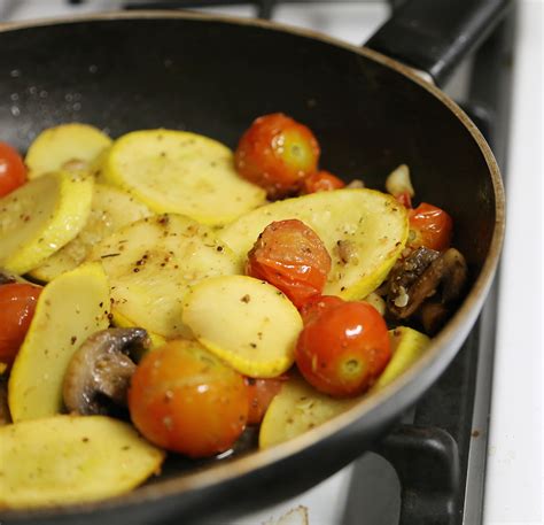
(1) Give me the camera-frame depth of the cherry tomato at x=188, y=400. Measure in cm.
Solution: Approximately 30.3cm.
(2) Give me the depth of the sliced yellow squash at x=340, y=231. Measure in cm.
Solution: Approximately 37.0cm.
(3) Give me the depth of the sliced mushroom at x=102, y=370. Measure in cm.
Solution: Approximately 32.6cm.
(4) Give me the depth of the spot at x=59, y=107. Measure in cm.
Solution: Approximately 44.2cm.
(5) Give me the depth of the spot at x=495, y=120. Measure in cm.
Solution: Approximately 44.4cm.
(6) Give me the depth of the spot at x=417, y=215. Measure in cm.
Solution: Approximately 36.9cm.
